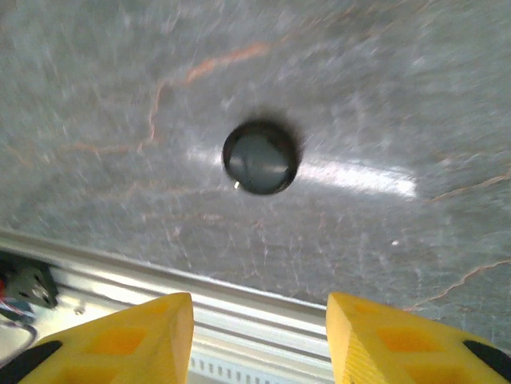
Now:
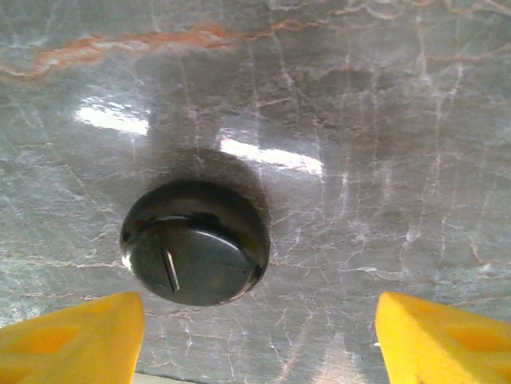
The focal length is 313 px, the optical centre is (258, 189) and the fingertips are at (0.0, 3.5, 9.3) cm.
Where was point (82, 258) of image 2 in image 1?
[203, 185]
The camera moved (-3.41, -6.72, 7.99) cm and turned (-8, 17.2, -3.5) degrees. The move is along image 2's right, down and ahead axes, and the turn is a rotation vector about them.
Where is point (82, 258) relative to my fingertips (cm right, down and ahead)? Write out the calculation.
Same point in image 1: (203, 185)
Lens distortion: small
Corrected for the turn = (203, 185) rotated by (8, -17.2, 3.5) degrees = (98, 131)
Parallax in y = 131 - 258 = -127 px
Pixels from centre = 131 - 189 = -58 px
Depth = (focal length * move down - pixels from centre * move ahead) / parallax = (313 * (-6.72) - (-58) * 7.99) / (-127) = (-2103.36 - (-463.42)) / (-127) = -1639.94 / (-127) = 12.9 cm
Right of the camera = (x - centre x) * depth / focal length = (82 - 258) * 12.9 / 313 = -7.3 cm
Down from the camera = (y - centre y) * depth / focal length = (258 - 189) * 12.9 / 313 = 2.8 cm
Offset = (right, down, depth) - fingertips = (-7.3, 2.8, 12.9) - (0.0, 3.5, 9.3) = (-7.3, -0.7, 3.6) cm
If I closed now, would that point be between the fingertips? no
